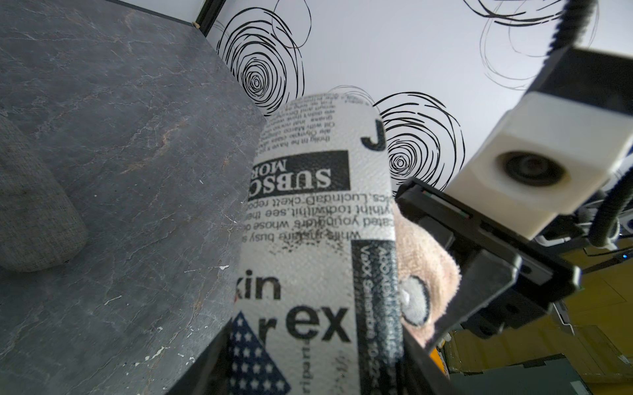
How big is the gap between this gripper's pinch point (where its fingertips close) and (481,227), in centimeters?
11.4

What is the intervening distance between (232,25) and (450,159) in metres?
0.73

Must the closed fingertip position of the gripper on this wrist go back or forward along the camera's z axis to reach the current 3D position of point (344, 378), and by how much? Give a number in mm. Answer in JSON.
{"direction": "back", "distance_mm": 29}

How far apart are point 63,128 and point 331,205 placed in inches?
15.60

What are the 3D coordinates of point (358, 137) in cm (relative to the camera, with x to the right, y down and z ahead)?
(1.8, -2.4, 9.1)

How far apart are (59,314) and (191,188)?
0.686 feet

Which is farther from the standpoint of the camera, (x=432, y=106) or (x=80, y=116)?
(x=432, y=106)

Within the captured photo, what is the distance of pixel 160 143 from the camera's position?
1.231 ft

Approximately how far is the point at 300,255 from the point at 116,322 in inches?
11.06

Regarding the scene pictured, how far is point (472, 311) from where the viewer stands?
112mm

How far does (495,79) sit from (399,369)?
2.199ft

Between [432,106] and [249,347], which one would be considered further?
[432,106]

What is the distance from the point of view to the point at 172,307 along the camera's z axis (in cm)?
28.0

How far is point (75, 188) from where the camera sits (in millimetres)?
265

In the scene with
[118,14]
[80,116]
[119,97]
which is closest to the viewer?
[80,116]

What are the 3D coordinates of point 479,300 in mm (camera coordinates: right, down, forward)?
(83, 48, 112)

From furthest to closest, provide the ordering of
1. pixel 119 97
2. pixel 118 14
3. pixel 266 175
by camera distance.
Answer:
pixel 118 14
pixel 119 97
pixel 266 175

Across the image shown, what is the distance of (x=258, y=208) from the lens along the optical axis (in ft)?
0.29

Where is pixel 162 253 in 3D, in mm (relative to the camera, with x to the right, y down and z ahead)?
(-206, 68, 299)

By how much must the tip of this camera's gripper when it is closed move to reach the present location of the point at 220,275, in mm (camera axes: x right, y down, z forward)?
(-146, 60, 249)

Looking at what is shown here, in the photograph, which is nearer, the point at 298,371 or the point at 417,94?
the point at 298,371

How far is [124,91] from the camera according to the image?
37.2cm

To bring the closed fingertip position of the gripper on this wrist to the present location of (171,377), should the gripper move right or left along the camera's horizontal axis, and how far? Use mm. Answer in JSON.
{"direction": "left", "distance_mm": 160}

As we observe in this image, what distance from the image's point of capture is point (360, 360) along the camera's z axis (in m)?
0.07

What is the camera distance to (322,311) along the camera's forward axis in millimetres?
72

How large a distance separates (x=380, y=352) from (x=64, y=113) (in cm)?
44.4

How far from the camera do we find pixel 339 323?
7.0 cm
